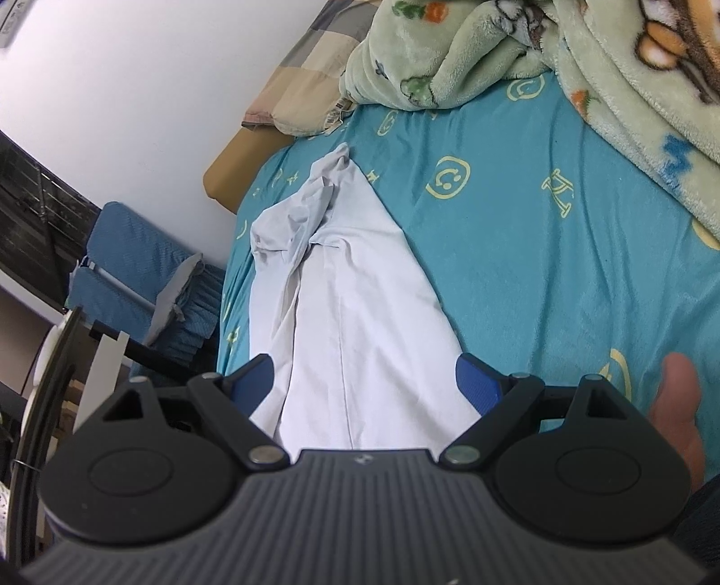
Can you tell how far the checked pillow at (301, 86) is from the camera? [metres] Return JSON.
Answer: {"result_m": 0.92}
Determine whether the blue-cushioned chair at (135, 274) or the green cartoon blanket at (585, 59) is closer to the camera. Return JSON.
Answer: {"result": "green cartoon blanket"}
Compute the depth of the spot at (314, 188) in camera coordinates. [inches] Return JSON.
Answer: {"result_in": 25}
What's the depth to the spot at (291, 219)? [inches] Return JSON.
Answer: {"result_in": 23}
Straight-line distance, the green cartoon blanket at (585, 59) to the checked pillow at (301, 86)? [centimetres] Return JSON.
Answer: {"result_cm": 90}
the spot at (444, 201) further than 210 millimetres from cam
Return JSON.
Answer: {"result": true}
